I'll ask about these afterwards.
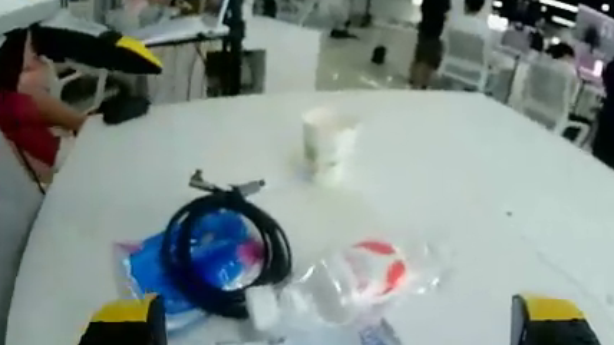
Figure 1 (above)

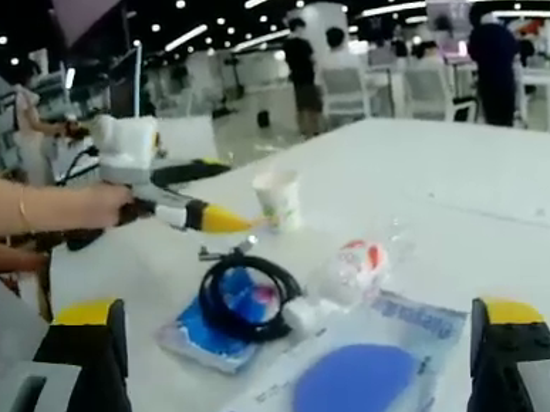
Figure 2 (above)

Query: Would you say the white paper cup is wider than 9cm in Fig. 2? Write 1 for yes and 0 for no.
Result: 0
